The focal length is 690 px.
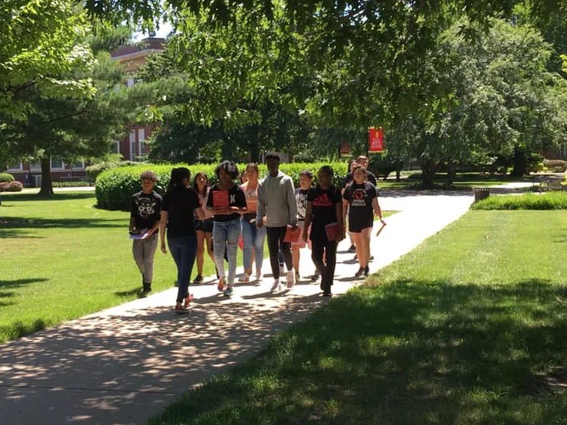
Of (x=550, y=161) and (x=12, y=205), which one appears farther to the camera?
(x=550, y=161)

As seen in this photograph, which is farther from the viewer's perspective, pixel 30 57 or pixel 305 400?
pixel 30 57

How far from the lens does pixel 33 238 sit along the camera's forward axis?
19707mm

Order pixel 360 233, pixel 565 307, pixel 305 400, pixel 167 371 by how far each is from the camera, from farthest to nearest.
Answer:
pixel 360 233
pixel 565 307
pixel 167 371
pixel 305 400

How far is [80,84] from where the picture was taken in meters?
14.5

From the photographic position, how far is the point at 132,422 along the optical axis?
4.45 m

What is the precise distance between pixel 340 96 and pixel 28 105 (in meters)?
7.63

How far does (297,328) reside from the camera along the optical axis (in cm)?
690

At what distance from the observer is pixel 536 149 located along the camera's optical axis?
141ft

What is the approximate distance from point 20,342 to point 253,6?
4.19 meters

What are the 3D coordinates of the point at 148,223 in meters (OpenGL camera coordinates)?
(-1.87, -0.15, -9.55)

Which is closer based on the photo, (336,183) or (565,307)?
(565,307)

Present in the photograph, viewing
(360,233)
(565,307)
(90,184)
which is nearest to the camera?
(565,307)

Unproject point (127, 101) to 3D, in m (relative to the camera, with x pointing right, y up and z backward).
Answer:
(-5.77, 4.10, -25.45)

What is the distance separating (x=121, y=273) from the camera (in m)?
12.2

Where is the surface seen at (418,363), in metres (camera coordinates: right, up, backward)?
(1.08, -1.20, -5.51)

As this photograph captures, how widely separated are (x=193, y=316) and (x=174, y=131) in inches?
1669

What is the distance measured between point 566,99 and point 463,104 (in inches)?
253

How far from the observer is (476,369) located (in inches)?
208

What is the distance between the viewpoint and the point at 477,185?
43.6 metres

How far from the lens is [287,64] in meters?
10.0

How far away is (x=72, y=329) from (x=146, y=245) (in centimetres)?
227

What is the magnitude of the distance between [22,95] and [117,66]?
12.9ft
